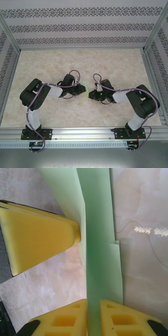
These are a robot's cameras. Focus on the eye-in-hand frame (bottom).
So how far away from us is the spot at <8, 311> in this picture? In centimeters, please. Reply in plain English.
The spot at <8, 311> lies at roughly 38.1 centimeters from the camera.

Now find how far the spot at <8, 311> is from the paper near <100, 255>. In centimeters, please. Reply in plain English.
The vector from the paper near <100, 255> to the spot at <8, 311> has a length of 39.6 centimeters.

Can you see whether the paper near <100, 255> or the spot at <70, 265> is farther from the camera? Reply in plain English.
In this photo, of the paper near <100, 255> and the spot at <70, 265>, the more distant one is the spot at <70, 265>.

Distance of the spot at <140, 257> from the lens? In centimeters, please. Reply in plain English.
The spot at <140, 257> appears at a camera distance of 7.2 centimeters.

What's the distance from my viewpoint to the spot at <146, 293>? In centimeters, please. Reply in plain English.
The spot at <146, 293> has a depth from the camera of 7.1 centimeters.

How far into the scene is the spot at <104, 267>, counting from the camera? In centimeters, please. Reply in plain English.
Along the camera's viewing axis, the spot at <104, 267> is 8.9 centimeters out.

